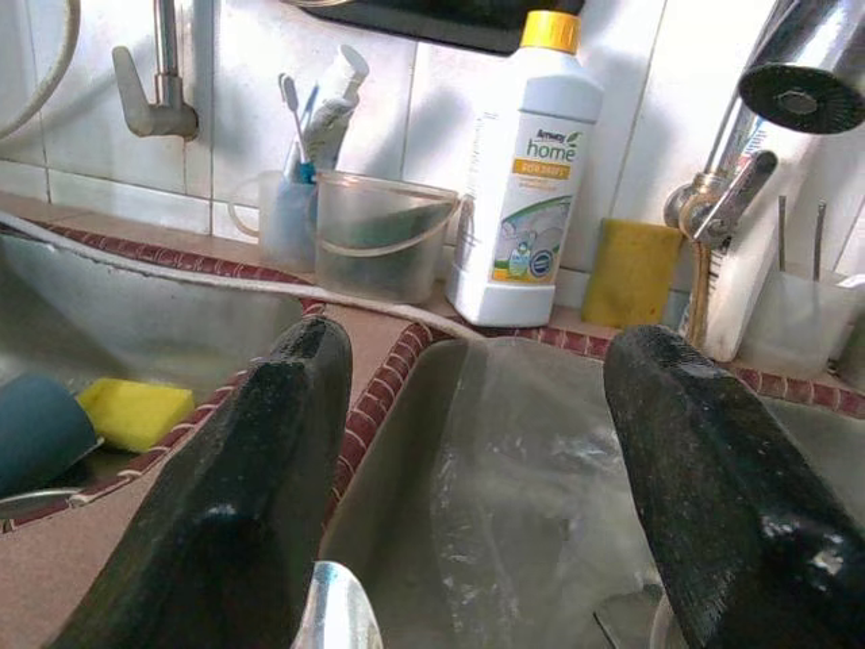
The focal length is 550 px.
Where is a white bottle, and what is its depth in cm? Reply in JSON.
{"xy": [538, 118], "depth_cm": 37.3}
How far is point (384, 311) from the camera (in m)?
0.42
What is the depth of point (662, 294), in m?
0.46
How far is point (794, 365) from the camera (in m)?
0.43
